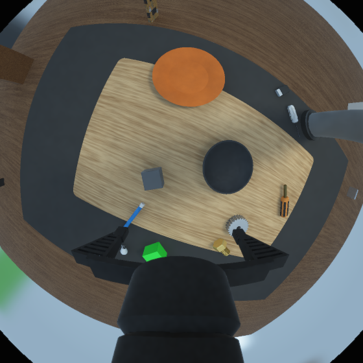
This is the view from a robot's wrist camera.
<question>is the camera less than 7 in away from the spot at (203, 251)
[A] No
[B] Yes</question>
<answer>[A]</answer>
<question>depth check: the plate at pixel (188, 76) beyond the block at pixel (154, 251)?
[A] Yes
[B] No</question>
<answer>[B]</answer>
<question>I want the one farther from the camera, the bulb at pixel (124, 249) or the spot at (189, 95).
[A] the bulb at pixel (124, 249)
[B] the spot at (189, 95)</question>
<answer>[A]</answer>
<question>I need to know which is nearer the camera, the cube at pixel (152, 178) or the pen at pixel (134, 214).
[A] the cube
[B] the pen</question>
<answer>[A]</answer>
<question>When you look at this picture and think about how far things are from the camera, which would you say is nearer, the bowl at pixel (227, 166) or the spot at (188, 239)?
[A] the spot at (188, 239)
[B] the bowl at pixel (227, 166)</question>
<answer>[B]</answer>
